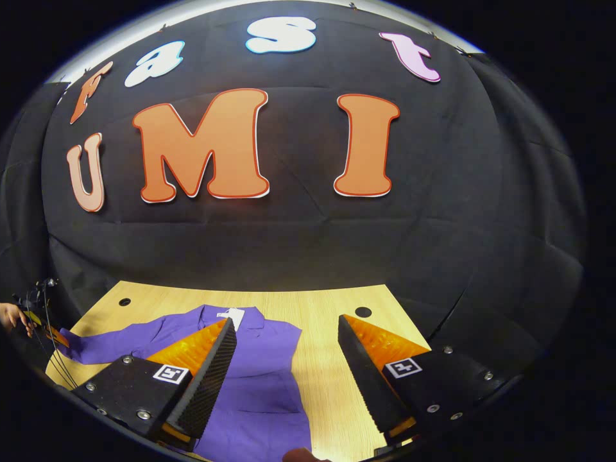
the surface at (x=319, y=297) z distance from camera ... 66.0 cm.
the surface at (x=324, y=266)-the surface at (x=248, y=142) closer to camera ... The surface at (x=248, y=142).
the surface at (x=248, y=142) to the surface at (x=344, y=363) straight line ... 60.6 cm.
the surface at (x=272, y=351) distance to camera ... 41.0 cm.
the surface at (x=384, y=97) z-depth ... 36.5 cm.
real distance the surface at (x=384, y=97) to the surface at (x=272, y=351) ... 73.6 cm.
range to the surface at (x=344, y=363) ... 38.5 cm.
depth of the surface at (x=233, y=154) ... 39.8 cm.
